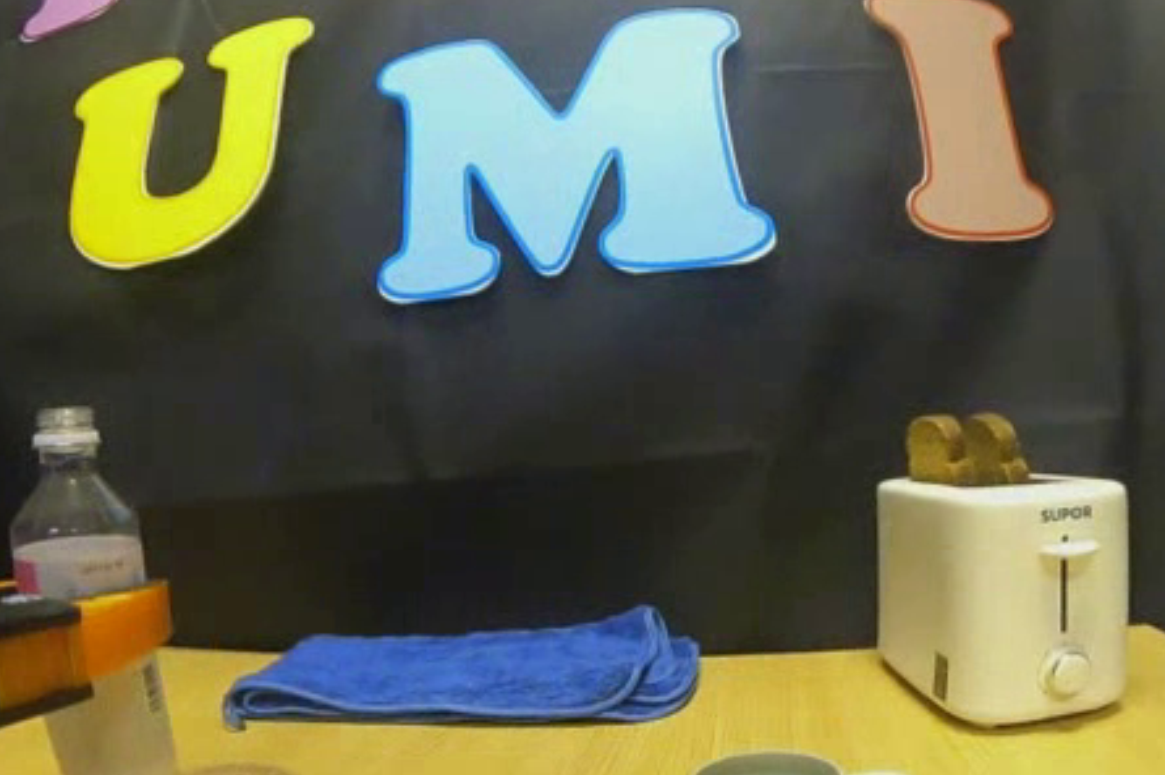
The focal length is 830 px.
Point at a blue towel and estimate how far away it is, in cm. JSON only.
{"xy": [574, 674], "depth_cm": 57.5}
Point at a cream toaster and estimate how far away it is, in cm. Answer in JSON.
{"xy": [1003, 556], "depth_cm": 43.0}
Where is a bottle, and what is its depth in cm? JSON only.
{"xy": [74, 530], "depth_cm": 30.4}
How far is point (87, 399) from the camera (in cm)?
73.9
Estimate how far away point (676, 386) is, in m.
0.68
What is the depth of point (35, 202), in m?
0.72
